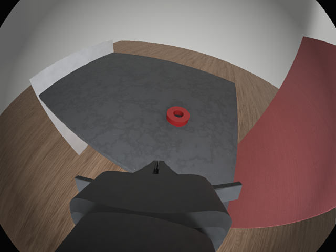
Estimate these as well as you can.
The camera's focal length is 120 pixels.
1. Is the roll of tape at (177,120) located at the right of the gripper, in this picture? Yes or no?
yes
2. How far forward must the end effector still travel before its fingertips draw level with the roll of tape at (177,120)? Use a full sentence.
The fingertips would draw level with the roll of tape at (177,120) after a forward move of 224 millimeters.
